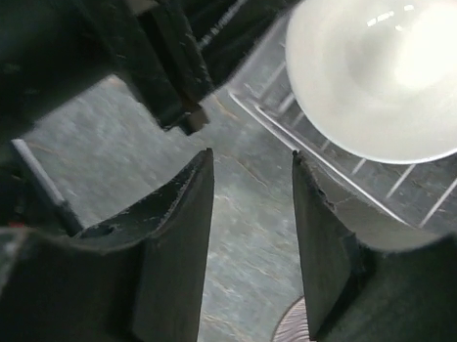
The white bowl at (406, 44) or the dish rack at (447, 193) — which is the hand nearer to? the white bowl
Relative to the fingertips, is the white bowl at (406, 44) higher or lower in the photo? higher
